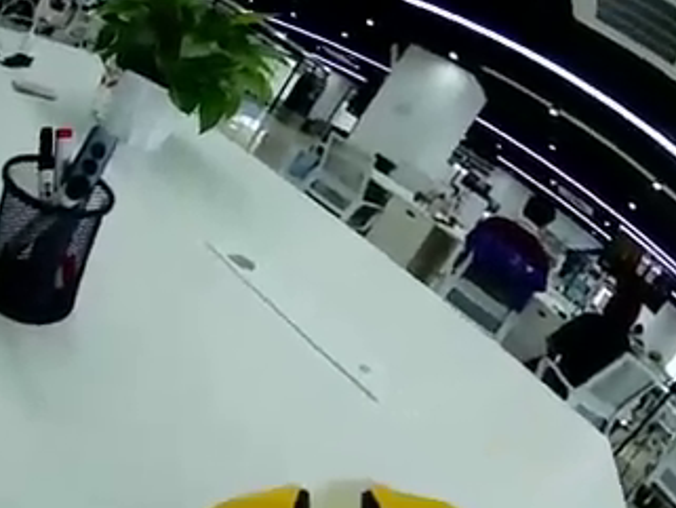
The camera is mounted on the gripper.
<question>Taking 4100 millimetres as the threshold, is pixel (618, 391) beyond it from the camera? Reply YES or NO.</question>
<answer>NO</answer>
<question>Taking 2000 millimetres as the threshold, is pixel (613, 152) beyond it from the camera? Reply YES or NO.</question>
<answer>YES</answer>
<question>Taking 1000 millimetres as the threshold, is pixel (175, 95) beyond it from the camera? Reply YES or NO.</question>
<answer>NO</answer>
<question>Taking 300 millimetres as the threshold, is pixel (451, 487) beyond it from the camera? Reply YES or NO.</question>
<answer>YES</answer>
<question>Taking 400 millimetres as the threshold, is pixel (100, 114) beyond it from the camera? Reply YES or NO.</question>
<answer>YES</answer>
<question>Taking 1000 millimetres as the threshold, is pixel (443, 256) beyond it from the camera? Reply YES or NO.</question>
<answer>YES</answer>
